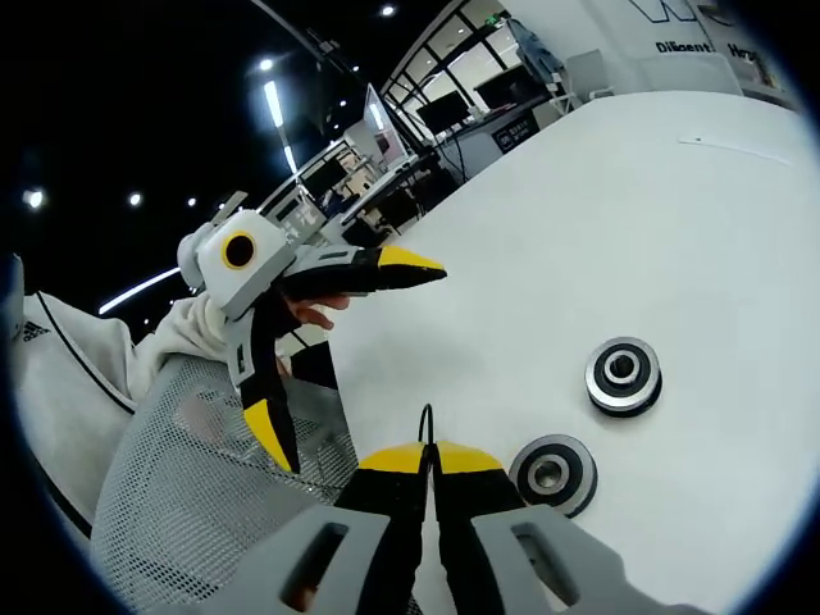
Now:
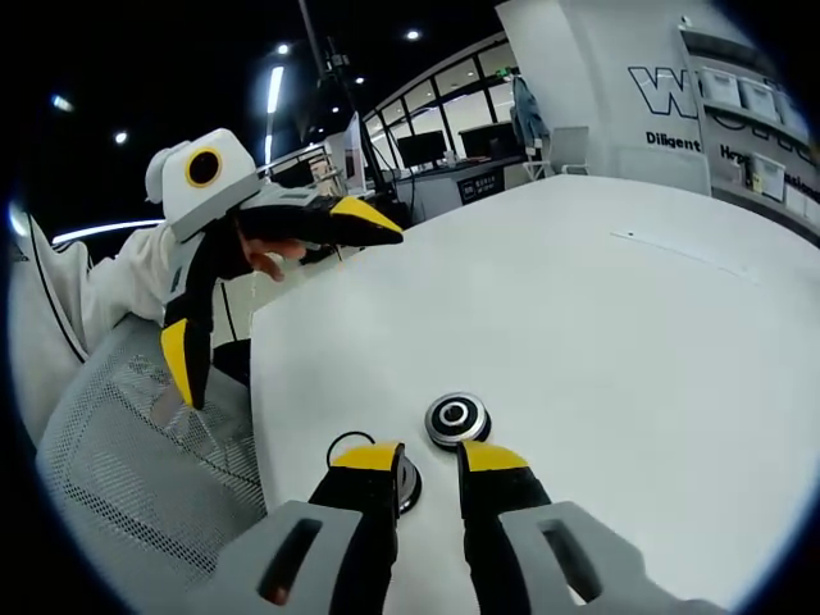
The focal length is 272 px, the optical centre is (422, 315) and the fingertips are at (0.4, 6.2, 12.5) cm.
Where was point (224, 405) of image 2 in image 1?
[312, 415]
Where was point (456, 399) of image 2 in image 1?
[622, 346]
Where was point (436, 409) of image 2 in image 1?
[598, 362]
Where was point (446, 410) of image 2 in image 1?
[611, 363]
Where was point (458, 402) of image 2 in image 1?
[625, 351]
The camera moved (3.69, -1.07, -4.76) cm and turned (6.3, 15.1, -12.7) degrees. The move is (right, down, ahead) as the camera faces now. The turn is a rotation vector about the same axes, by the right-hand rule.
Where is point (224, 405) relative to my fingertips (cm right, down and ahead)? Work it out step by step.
Same point in image 1: (312, 415)
Lens distortion: too large to triangulate
Depth ~ 24.0 cm
Right of the camera ~ -22.9 cm
Down from the camera ~ 10.5 cm
Offset = (right, down, depth) - fingertips = (-22.9, 10.5, 24.0) - (0.4, 6.2, 12.5) = (-23.3, 4.3, 11.5) cm
Would the fingertips close on that exact spot? no
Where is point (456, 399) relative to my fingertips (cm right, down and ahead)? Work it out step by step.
Same point in image 1: (622, 346)
Lens distortion: too large to triangulate
Depth ~ 18.0 cm
Right of the camera ~ 2.3 cm
Down from the camera ~ 5.8 cm
Offset = (right, down, depth) - fingertips = (2.3, 5.8, 18.0) - (0.4, 6.2, 12.5) = (1.9, -0.4, 5.5) cm
Would the fingertips close on that exact spot? no
